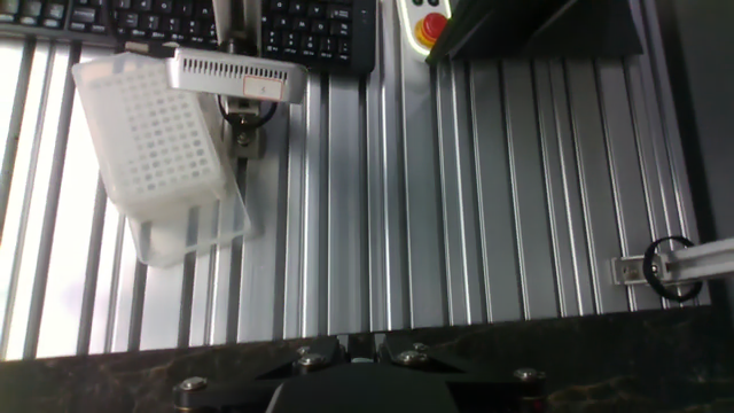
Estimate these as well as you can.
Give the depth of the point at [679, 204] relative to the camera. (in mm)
582mm.

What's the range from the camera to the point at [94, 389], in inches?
16.6in.

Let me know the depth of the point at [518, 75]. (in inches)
23.1in.

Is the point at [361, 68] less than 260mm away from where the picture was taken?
No.

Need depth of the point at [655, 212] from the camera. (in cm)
57.3cm.

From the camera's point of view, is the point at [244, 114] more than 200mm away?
Yes.

